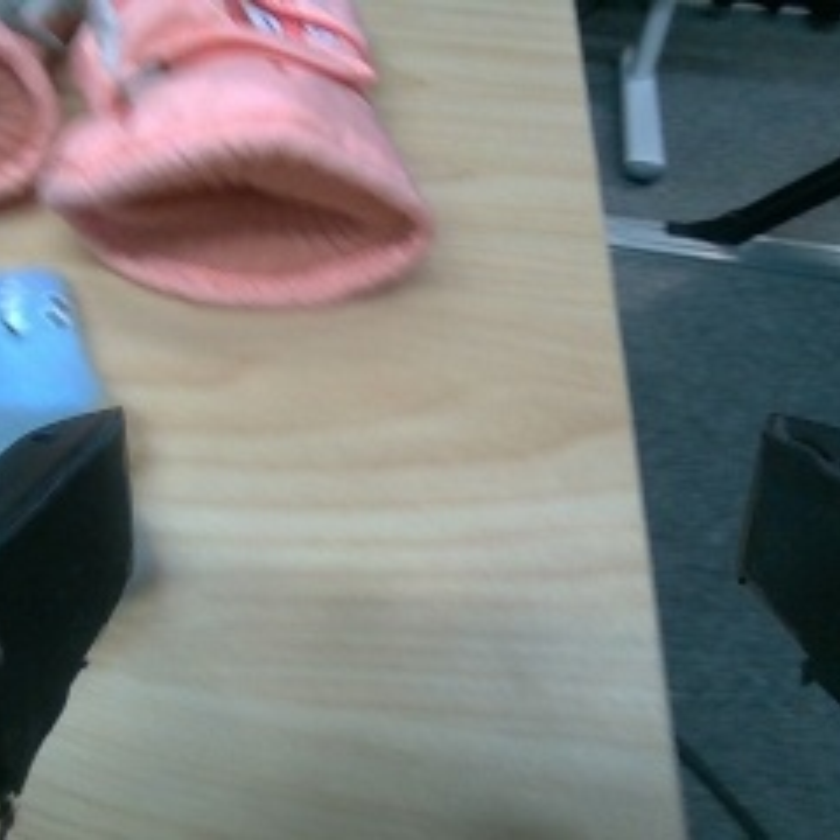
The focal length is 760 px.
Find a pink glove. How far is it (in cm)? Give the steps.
Position in the image: (229, 183)
Endpoints: (54, 152), (397, 152)
Size in pixels = 397 - 54 = 343 px
True size: about 8.6 cm
Distance = focal length * true size / size in pixels = 760 * 8.6 / 343 = 19.1 cm
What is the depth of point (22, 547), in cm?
7.1
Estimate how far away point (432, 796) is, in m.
0.13
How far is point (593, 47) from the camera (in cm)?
174.6
